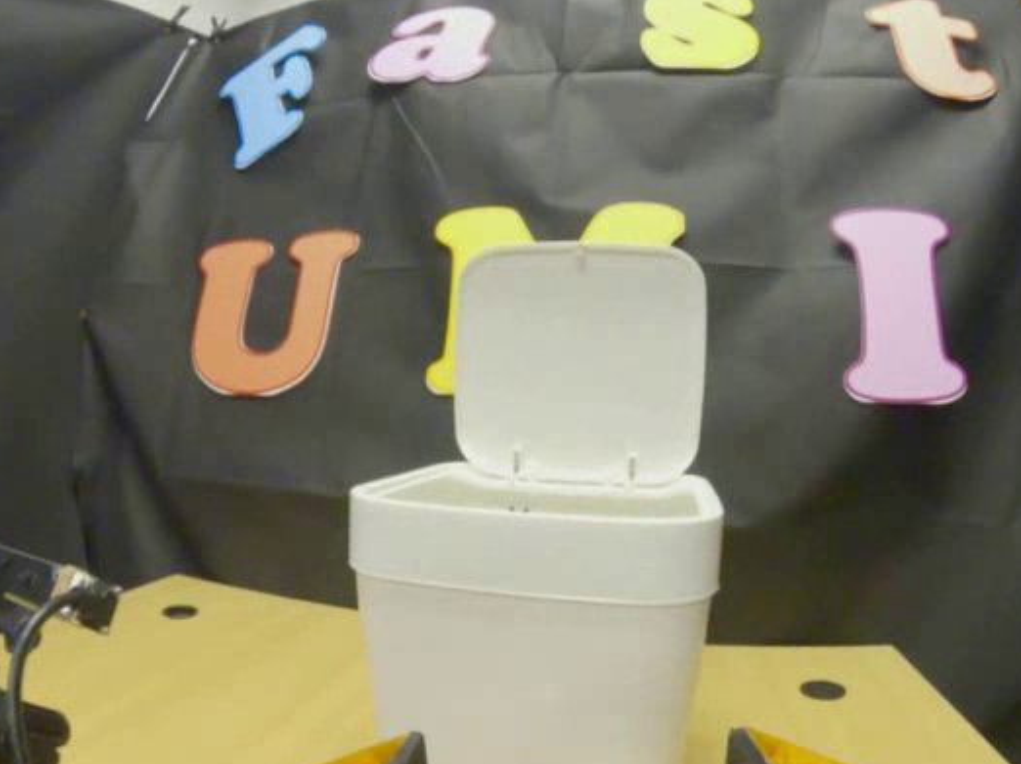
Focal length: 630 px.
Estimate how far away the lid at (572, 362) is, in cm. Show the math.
Actual size ≈ 18.9 cm
Opposite edges: (455, 358), (702, 367)
Size in the image = √((702 - 455)² + (367 - 358)²) = 247 px
Distance = focal length · actual size / size in the image = 630 · 18.9 / 247 = 48.2 cm
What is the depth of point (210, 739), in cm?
45.1
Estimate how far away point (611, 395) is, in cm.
46.6
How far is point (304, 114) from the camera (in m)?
0.872
